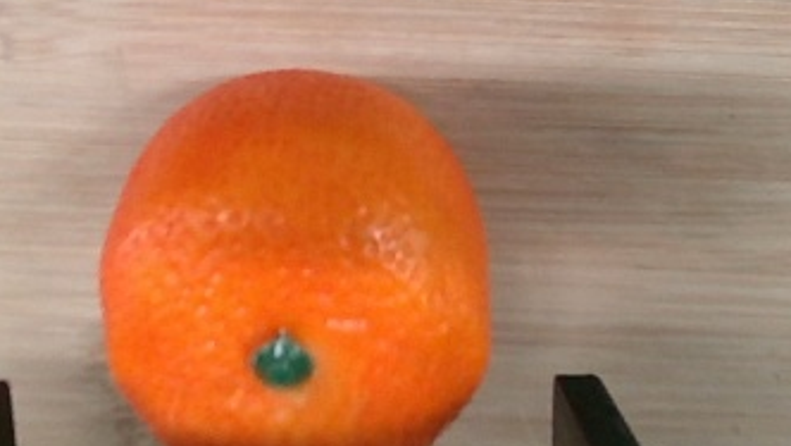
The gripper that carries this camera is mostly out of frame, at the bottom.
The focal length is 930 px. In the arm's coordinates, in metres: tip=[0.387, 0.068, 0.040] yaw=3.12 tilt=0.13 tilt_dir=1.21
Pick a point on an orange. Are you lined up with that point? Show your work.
Orange: at (294, 258)
Where the gripper would land: (287, 438)
Offset right in the picture ≈ 0.004 m
Offset up in the picture ≈ 0.043 m
Picture right, in the arm's axes = (cos(yaw), sin(yaw)) = (cos(3.12), sin(3.12)) = (-1.000, 0.022)
Picture up, in the arm's axes = (-sin(yaw), cos(yaw)) = (-0.022, -1.000)
Move = offset right * picture right + offset up * picture up = 0.004 * (-1.000, 0.022) + 0.043 * (-0.022, -1.000) = (-0.005, -0.043) m
Target = tip + move = (0.387, 0.068) + (-0.005, -0.043) = (0.382, 0.025) m
Distance to move = sqrt((-0.005)^2 + (-0.043)^2) = 0.043 m
Lined up (within 0.02 m)? 0.043 >= 0.02, so no
